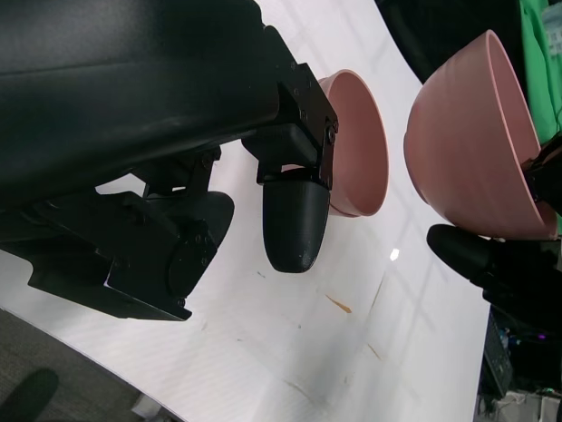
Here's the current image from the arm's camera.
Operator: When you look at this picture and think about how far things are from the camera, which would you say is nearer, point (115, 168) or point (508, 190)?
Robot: point (115, 168)
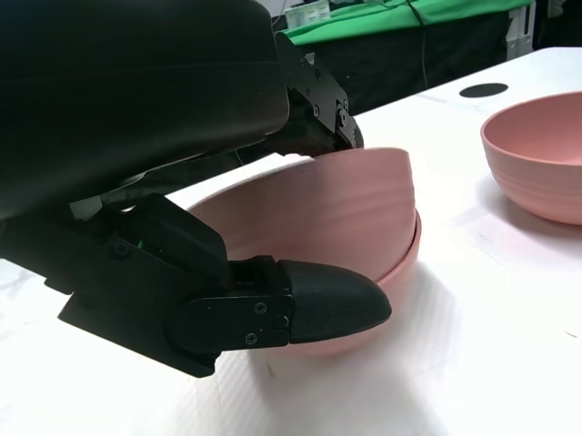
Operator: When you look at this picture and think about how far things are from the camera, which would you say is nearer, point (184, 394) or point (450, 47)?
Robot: point (184, 394)
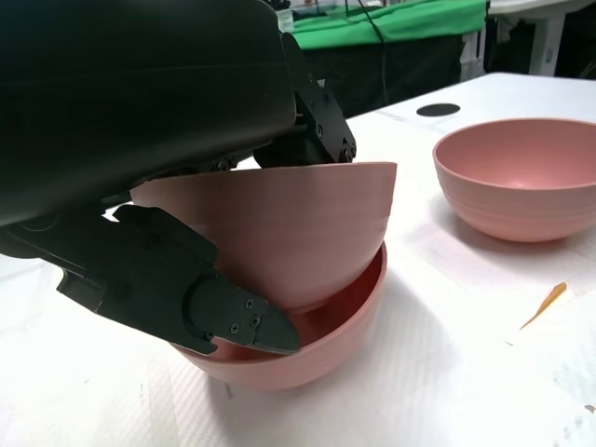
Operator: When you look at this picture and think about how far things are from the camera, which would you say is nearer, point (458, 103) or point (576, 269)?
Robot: point (576, 269)
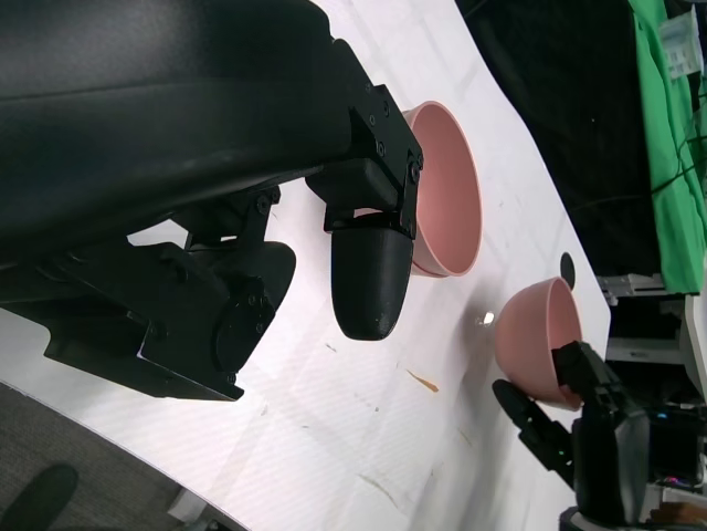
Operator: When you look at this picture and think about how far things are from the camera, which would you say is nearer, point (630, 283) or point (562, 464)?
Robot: point (562, 464)
